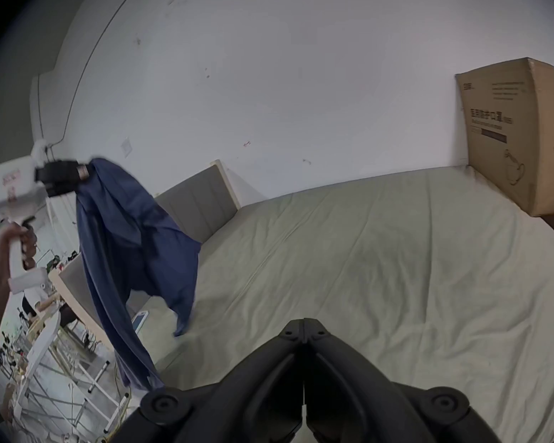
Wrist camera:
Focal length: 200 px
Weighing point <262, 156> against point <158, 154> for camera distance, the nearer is point <262, 156>.
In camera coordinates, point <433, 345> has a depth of 0.2 m.
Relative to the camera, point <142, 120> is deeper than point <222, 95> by 0.3 m.
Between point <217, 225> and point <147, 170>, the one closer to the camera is point <217, 225>.
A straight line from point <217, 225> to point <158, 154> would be 1.0 m long.
